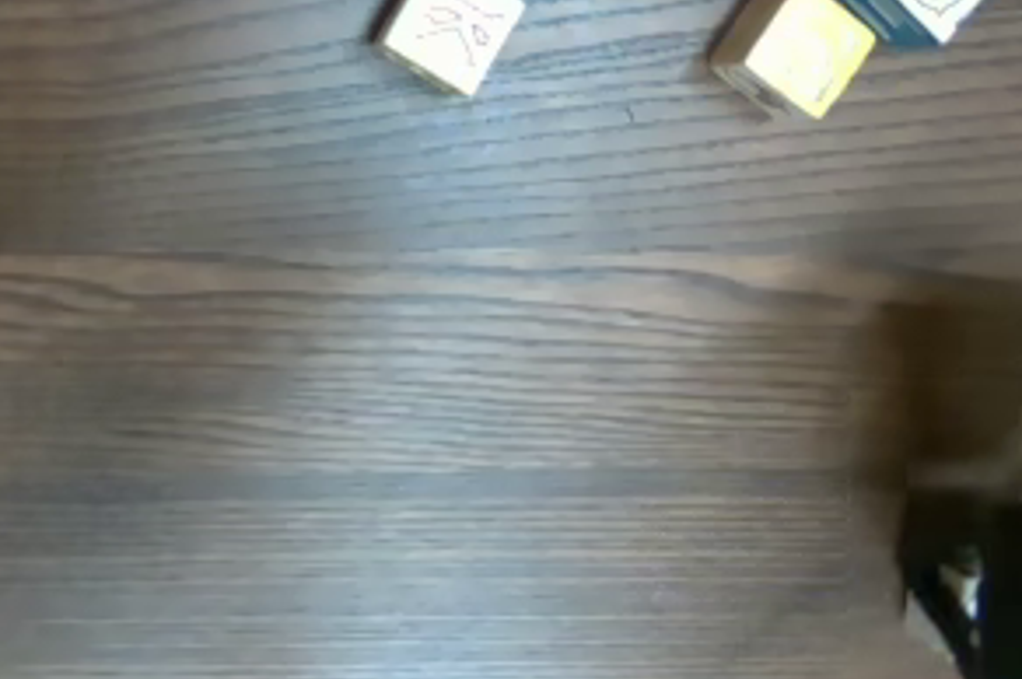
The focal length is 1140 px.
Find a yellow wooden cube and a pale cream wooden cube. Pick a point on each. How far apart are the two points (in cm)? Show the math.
Yellow wooden cube: pixel (792, 50), depth ≈ 32.7 cm
Pale cream wooden cube: pixel (456, 15), depth ≈ 31.4 cm
Gap in the image plane ≈ 9.8 cm
Depth gap = 32.7 − 31.4 = 1.3 cm
Distance = √(gap in the image plane² + depth gap²) = √(9.8² + 1.3²) = 9.9 cm
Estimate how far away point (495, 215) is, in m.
0.357
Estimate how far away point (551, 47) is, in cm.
34.9
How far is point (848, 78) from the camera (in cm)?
36.0
